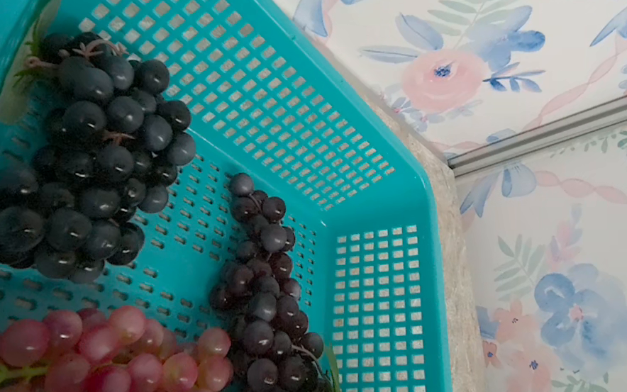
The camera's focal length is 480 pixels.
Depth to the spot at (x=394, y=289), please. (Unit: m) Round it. Somewhere near 0.41m.
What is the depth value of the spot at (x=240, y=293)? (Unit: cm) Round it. 32cm.
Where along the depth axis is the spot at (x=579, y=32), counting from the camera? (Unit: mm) The camera is 587mm from the spot at (x=579, y=32).
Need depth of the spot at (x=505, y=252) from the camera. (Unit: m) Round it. 0.80m, roughly.
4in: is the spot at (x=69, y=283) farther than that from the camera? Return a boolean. True
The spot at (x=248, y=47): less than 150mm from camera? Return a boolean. False
